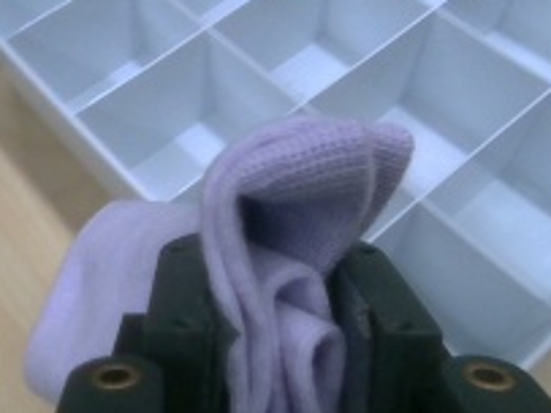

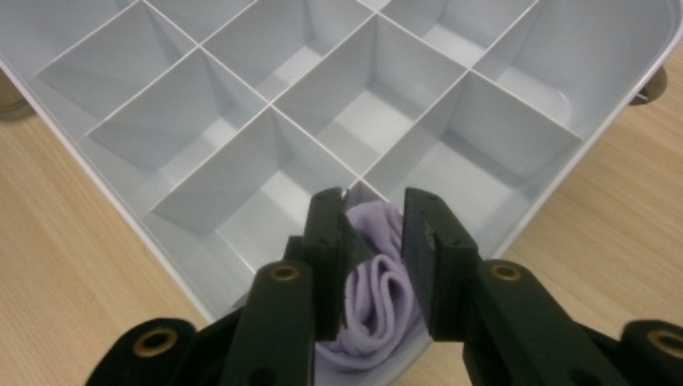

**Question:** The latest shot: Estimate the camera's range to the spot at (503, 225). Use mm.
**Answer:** 197

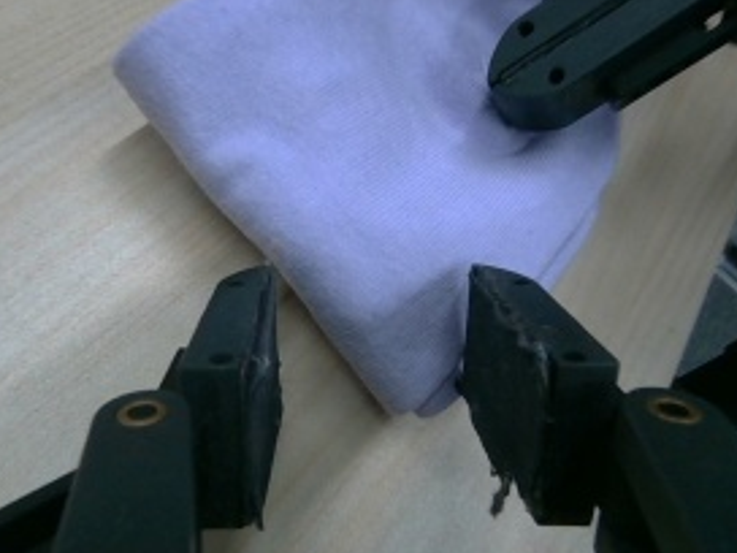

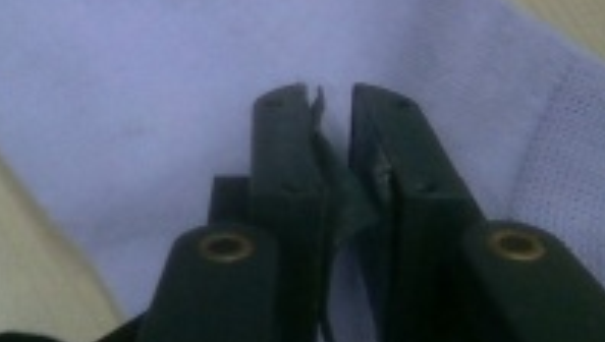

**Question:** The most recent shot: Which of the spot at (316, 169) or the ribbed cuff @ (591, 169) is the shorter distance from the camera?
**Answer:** spot at (316, 169)

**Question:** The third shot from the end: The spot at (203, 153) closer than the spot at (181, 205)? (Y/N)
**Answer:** N.

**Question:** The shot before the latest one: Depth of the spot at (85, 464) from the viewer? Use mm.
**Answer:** 55

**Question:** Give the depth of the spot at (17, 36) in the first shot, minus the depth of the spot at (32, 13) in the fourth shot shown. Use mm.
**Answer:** 142

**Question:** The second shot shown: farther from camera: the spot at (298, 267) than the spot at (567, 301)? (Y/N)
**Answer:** N.

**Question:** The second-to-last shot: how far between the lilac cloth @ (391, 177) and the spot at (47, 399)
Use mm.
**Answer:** 69

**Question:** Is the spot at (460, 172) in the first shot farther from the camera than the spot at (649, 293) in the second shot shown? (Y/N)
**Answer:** Y.

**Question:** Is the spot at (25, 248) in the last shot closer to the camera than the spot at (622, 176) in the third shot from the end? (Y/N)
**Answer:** Y.

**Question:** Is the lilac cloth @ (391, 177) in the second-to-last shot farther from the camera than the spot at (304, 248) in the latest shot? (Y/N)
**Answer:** Y.

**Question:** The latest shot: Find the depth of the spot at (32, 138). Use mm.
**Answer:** 120

